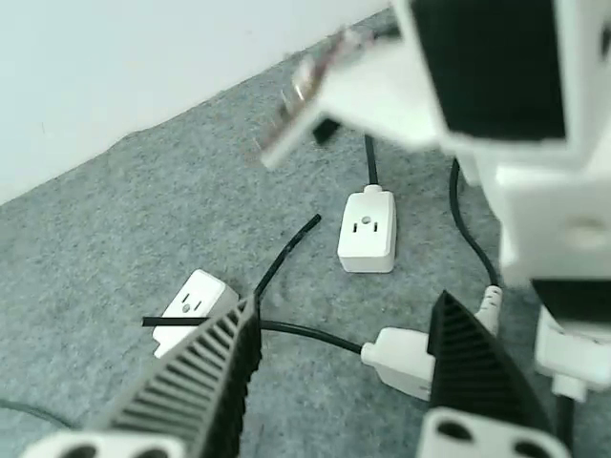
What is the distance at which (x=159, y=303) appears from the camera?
0.295 m

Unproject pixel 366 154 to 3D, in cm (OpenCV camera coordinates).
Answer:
(4.6, -5.6, 31.7)

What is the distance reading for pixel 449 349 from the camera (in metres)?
0.096

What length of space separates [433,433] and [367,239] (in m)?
0.174

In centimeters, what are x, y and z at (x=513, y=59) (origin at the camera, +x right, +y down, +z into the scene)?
(3.4, -2.8, 7.1)

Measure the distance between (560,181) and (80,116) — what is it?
1.476 ft

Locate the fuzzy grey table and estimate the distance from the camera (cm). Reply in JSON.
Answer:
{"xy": [115, 219], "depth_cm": 37.3}

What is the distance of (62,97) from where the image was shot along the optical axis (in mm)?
412

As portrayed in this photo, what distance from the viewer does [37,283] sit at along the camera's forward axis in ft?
1.166

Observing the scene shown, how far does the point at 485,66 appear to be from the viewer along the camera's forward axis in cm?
7.5

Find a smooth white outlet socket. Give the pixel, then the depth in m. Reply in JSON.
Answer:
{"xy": [368, 230], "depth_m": 0.247}

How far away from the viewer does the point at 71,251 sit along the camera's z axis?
36.8 cm

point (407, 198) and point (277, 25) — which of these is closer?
point (407, 198)

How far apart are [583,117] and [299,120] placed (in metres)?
0.074

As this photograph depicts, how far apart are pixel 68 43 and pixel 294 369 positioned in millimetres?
350

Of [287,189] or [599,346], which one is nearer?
[599,346]

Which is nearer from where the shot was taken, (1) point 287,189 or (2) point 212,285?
(2) point 212,285

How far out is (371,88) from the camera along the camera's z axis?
0.120 metres

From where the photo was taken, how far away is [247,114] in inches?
16.02
